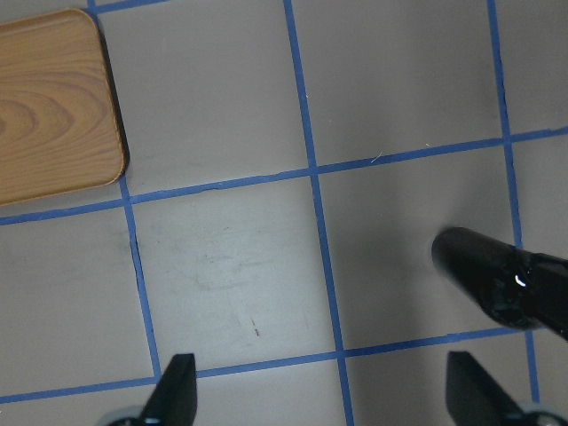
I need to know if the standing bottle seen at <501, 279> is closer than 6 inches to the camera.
no
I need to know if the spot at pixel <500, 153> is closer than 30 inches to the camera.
yes
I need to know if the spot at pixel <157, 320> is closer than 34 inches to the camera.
yes
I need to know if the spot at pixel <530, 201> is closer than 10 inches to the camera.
no
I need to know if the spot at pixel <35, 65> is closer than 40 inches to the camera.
yes
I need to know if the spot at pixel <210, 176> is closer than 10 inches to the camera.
no
